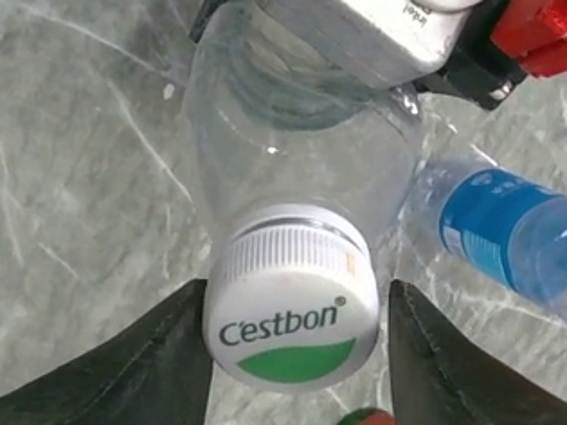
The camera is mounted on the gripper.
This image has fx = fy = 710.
To grasp the white bottle cap seen at x=292, y=296, what opening width is needed? Measure in inches. Answer: ~1.3 inches.
